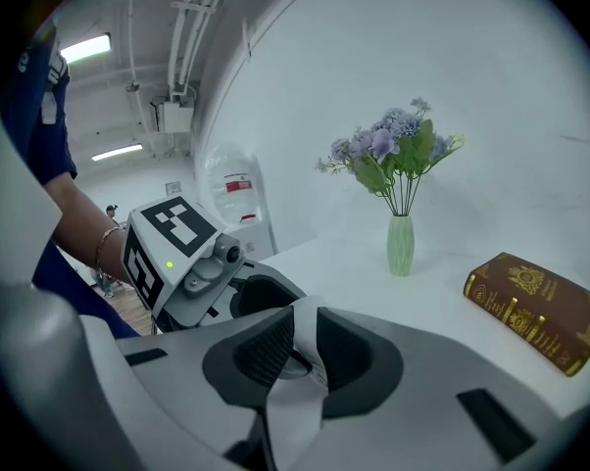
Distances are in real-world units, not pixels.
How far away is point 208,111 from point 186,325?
2939mm

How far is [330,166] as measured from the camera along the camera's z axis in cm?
30.4

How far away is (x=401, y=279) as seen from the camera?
262 mm

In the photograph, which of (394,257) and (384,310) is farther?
(394,257)

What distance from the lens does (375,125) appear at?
21.5cm

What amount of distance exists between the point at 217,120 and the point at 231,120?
2.044ft

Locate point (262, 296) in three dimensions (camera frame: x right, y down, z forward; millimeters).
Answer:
(-41, 75, 173)

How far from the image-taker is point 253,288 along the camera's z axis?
0.16 metres

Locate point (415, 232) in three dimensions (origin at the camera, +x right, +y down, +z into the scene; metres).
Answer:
(0.350, -0.007, 0.357)

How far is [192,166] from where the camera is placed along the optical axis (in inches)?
142.53

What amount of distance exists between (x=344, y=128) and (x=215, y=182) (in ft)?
2.64

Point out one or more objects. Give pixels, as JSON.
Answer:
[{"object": "thin white plastic lid", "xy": [304, 337]}]

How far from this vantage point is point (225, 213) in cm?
93.7

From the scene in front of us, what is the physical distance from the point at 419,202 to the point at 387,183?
203 mm

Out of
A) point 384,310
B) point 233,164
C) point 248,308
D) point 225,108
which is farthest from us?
point 225,108

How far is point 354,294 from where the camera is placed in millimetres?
262

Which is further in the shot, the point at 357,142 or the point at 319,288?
the point at 319,288

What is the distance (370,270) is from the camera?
0.32 m
